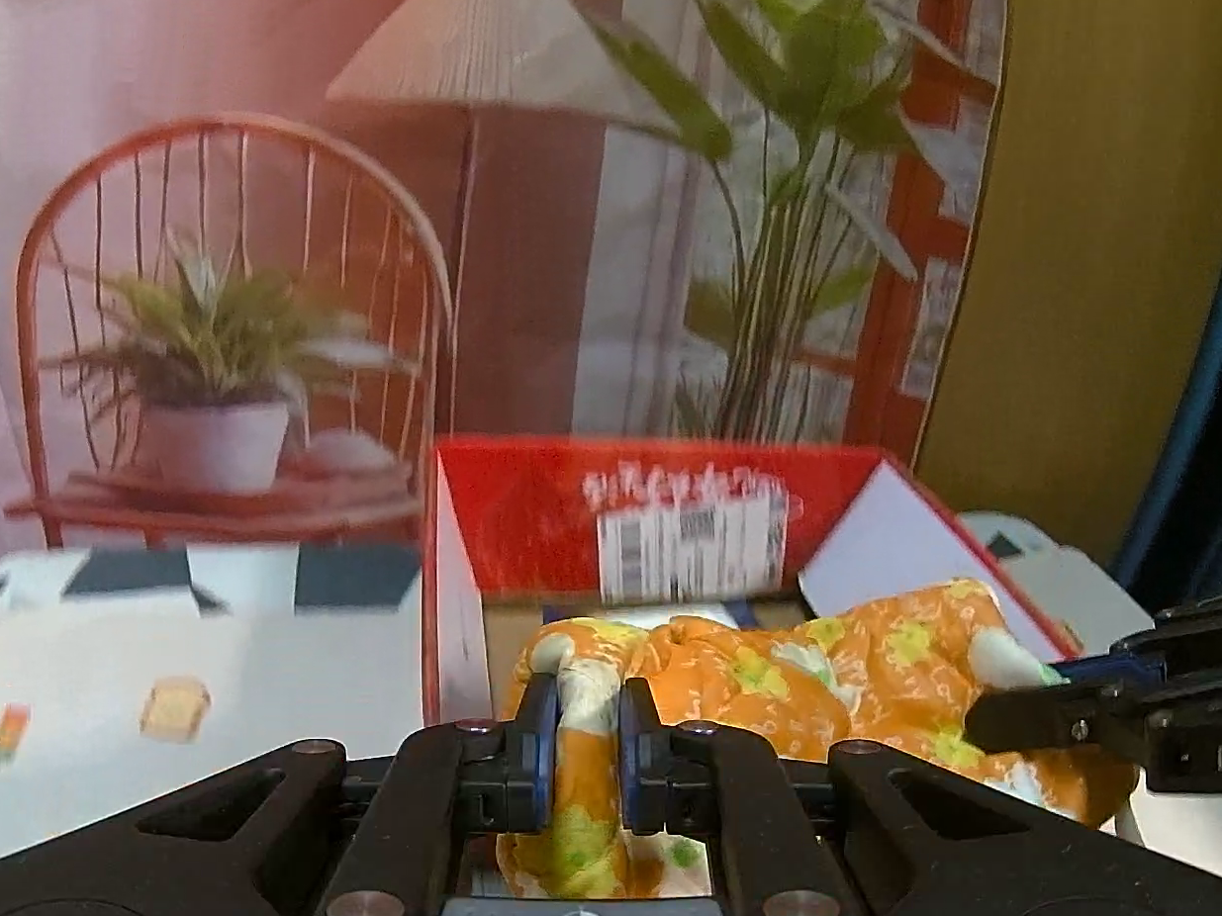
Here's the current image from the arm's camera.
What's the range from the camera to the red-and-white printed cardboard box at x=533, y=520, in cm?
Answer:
Around 43.6 cm.
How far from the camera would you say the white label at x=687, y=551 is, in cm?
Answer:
Around 46.2 cm.
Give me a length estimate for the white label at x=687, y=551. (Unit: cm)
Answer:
Around 12.2 cm.
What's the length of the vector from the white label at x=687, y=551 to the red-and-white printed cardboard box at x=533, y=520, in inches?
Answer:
Around 3.9 in.
